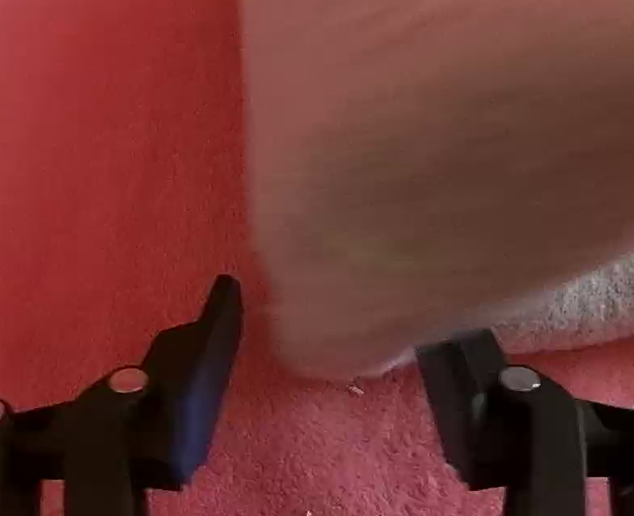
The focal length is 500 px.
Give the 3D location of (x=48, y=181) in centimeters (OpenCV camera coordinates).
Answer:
(-8.7, -2.2, 14.3)

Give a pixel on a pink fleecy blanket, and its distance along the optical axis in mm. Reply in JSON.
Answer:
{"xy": [2, 116], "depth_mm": 151}

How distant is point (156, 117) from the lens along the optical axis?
154 mm

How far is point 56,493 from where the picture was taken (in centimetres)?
11.3

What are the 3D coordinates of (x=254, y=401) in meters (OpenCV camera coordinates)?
(-0.016, 0.038, 0.127)

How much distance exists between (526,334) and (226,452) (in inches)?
3.26

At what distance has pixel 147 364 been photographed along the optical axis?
0.292 ft

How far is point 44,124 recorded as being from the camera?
0.151 meters

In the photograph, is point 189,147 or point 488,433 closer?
point 488,433

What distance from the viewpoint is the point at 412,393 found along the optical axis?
130 mm

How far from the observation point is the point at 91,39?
165mm

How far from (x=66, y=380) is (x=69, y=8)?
5.83 inches

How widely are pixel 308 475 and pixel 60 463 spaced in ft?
0.218

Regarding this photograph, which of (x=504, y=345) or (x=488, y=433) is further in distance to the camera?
(x=504, y=345)

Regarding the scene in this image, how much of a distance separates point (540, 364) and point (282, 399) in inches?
2.88

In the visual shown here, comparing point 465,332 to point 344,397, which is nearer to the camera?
point 465,332

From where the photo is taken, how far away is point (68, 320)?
0.129 meters

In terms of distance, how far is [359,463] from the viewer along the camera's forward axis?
123 mm
